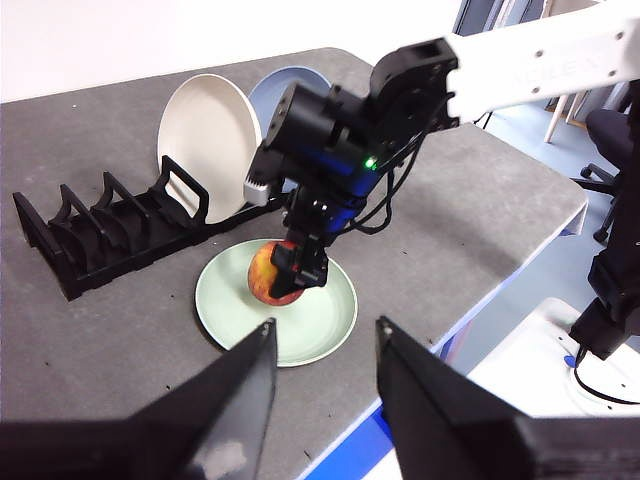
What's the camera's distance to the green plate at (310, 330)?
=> 21.8 in
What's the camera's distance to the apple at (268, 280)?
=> 20.1 in
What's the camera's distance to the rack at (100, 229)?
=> 20.3 in
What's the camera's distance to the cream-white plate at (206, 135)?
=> 25.6 in
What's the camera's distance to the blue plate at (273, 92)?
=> 29.2 in
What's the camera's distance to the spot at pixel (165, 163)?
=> 25.1 in
